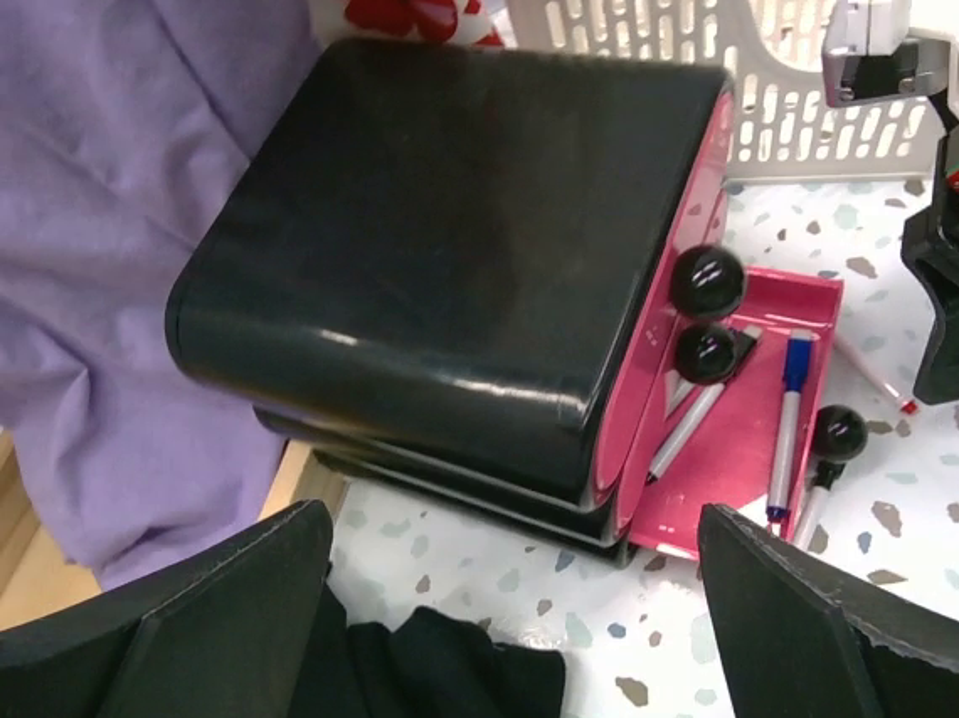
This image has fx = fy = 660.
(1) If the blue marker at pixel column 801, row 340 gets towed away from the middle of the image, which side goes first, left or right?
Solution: right
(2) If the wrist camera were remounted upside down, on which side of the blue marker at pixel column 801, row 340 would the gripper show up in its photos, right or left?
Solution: right
